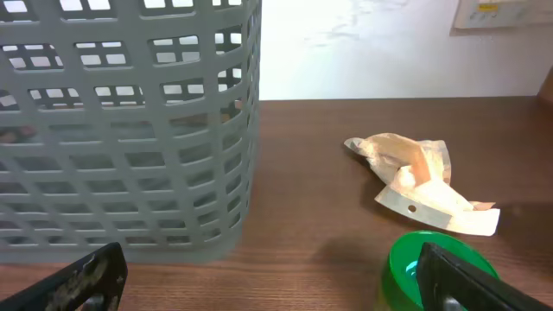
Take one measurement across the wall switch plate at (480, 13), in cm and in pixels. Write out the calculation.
Actual size ≈ 12.3 cm
Opposite edges: (456, 14), (527, 14)
Size in the image = 527 - 456 = 71 px
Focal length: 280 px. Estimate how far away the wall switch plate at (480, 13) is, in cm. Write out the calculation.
Distance from the camera = focal length · actual size / size in the image = 280 · 12.3 / 71 = 48.5 cm
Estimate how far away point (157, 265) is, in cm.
27.7
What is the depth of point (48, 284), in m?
0.063
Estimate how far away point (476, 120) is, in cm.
51.7
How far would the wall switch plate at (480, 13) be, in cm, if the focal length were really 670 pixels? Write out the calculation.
Distance from the camera = focal length · actual size / size in the image = 670 · 12.3 / 71 = 116.1 cm
